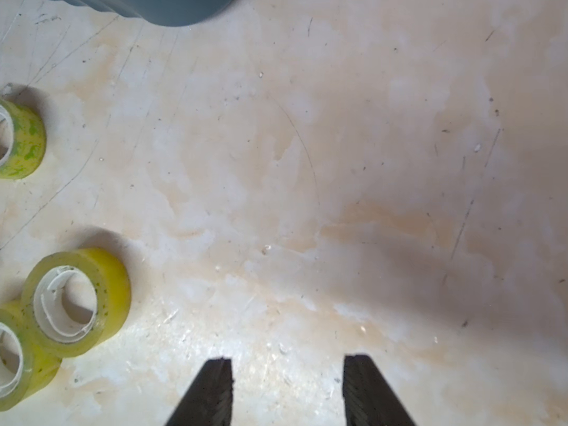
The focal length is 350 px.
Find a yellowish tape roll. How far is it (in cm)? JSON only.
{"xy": [71, 326], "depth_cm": 18.2}
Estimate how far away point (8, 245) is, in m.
0.201
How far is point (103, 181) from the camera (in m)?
0.193
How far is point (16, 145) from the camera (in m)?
0.184
